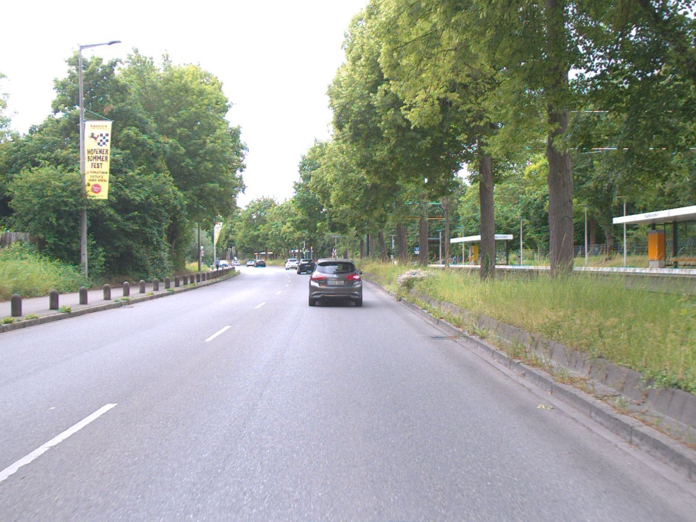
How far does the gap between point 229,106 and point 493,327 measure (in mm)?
50648

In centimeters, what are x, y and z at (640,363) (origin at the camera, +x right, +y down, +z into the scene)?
(304, 101, 750)

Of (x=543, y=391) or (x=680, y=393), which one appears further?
(x=543, y=391)

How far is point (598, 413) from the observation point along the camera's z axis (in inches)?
284

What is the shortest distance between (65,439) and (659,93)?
980cm

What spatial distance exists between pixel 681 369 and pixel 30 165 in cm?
3534

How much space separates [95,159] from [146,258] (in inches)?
445

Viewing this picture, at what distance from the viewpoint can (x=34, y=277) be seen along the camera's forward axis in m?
27.0

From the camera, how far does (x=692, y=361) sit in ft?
23.3

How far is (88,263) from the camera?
112 ft

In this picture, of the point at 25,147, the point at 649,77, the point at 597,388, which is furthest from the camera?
the point at 25,147

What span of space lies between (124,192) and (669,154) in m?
31.4

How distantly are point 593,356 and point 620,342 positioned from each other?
487 mm

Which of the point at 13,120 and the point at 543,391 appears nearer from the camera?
the point at 543,391

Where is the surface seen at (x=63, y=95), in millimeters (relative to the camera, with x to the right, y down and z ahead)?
(-15852, -8758, 39800)

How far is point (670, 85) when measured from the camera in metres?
10.6

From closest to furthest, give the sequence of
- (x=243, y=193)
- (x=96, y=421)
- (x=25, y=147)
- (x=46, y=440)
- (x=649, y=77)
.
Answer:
(x=46, y=440), (x=96, y=421), (x=649, y=77), (x=25, y=147), (x=243, y=193)

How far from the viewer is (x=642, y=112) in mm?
11737

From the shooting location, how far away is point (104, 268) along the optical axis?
41186 mm

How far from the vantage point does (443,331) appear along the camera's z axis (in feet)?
51.7

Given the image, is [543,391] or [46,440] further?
[543,391]

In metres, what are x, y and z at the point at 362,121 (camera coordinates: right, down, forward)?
(0.45, -4.01, 21.65)

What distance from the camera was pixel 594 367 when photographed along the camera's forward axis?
8.47 metres
